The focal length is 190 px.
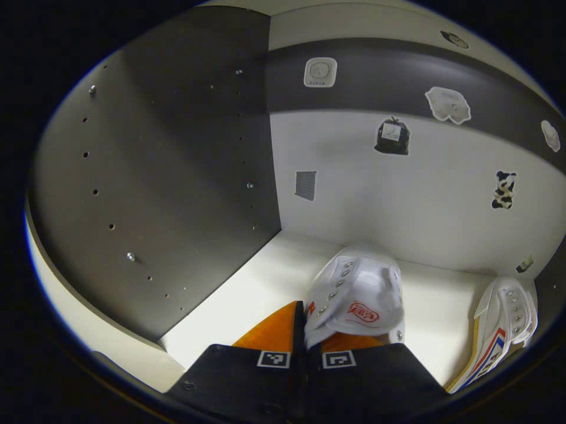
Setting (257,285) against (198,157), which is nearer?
(198,157)

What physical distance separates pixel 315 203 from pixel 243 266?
0.436 ft

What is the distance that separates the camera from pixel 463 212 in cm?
12.7

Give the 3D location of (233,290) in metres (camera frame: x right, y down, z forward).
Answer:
(-0.061, 0.104, 0.201)

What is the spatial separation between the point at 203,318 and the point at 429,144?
0.298m

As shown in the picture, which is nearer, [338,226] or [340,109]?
[340,109]

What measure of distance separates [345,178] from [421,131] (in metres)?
0.099

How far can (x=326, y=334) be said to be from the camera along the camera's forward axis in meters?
0.081

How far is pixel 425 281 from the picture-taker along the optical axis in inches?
6.57

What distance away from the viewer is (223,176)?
17.9 centimetres

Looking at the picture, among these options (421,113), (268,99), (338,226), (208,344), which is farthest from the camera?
(338,226)

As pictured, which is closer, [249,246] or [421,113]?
[421,113]

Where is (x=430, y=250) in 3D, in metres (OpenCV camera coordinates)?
(0.176, 0.054, 0.172)

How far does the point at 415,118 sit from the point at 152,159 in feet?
0.713

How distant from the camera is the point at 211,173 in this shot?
165 mm

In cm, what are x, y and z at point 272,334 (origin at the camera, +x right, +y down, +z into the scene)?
(-0.9, 7.9, 8.6)

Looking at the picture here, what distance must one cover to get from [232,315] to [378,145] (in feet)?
0.803

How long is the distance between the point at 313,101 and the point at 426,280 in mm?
268

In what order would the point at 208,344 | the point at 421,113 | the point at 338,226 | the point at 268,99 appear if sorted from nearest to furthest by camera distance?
the point at 421,113
the point at 208,344
the point at 268,99
the point at 338,226

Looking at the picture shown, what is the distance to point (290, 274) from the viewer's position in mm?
219

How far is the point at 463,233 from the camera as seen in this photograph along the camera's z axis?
0.136 meters

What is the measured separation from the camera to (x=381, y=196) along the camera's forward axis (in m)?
0.178

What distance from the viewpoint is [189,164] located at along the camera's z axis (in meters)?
0.142
